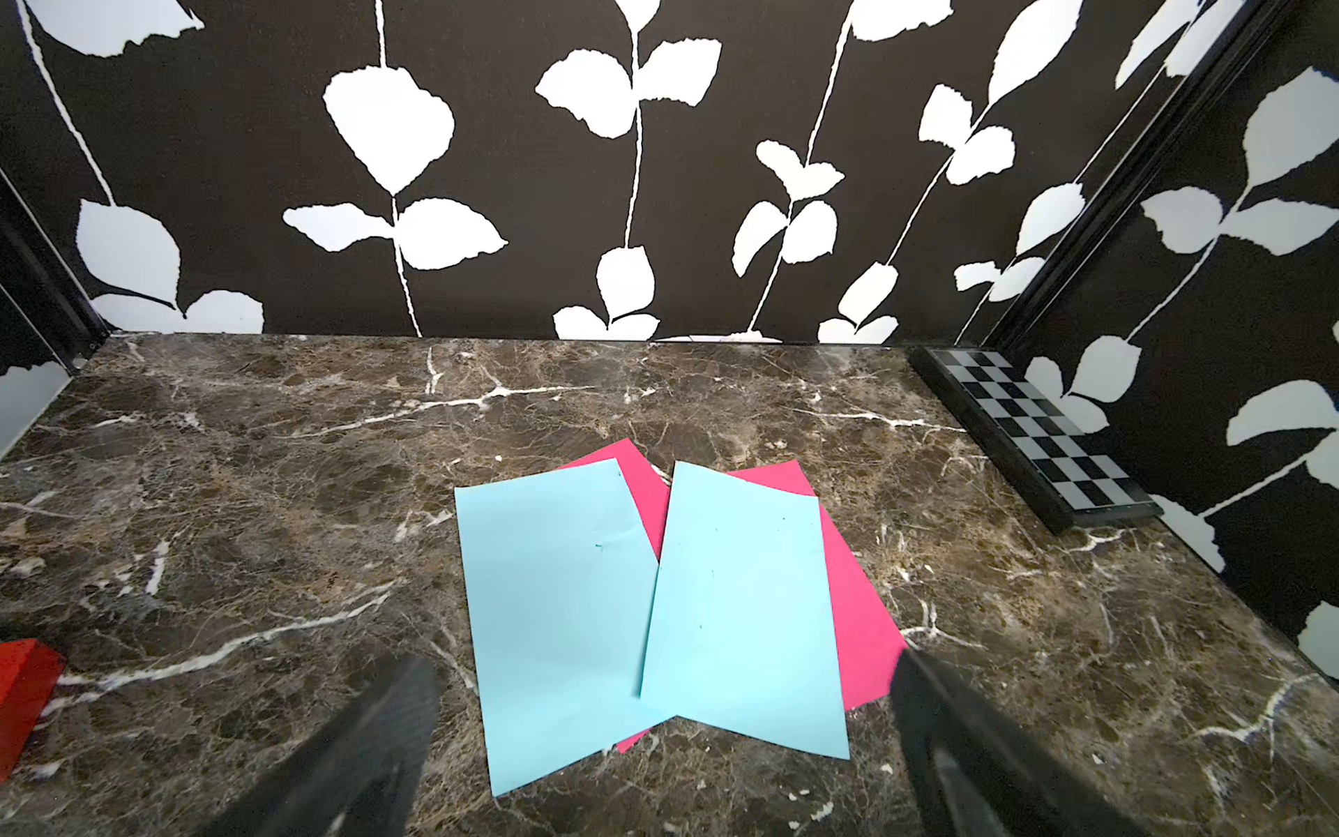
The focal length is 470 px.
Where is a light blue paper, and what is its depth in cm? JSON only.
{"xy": [555, 547], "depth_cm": 38.7}
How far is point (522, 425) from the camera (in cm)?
47.4
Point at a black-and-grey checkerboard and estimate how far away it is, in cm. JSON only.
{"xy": [1090, 480], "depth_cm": 54.1}
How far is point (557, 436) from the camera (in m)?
0.471
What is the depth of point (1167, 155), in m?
0.610
